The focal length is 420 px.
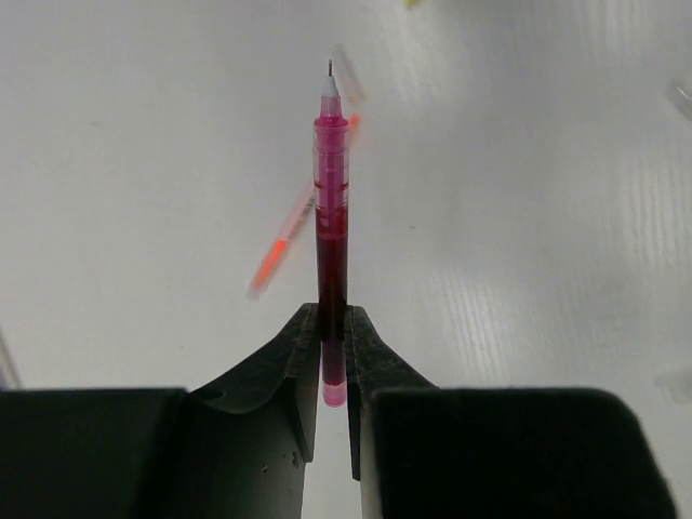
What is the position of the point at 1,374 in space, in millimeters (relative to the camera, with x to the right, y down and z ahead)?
(-341, 107, 411)

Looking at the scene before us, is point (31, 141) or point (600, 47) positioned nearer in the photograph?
point (600, 47)

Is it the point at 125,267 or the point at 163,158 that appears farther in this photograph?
the point at 125,267

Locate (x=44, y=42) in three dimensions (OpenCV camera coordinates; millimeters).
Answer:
(-223, -163, 307)

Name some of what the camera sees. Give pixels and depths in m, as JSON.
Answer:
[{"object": "red pen", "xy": [331, 205], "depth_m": 0.117}]

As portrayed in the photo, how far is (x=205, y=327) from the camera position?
0.325m

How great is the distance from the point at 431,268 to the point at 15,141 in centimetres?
34.3

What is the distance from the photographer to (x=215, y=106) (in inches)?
11.03

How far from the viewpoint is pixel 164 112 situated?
0.958ft

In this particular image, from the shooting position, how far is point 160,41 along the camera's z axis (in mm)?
281

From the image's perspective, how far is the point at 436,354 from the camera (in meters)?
0.276

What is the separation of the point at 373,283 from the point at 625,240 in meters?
0.146

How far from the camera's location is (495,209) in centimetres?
24.6

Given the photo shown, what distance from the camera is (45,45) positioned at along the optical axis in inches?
12.09

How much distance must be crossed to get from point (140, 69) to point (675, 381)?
1.282 feet

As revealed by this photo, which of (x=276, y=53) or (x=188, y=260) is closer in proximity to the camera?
(x=276, y=53)

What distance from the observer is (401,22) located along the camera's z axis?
0.236 meters

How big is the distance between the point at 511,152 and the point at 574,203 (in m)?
0.045
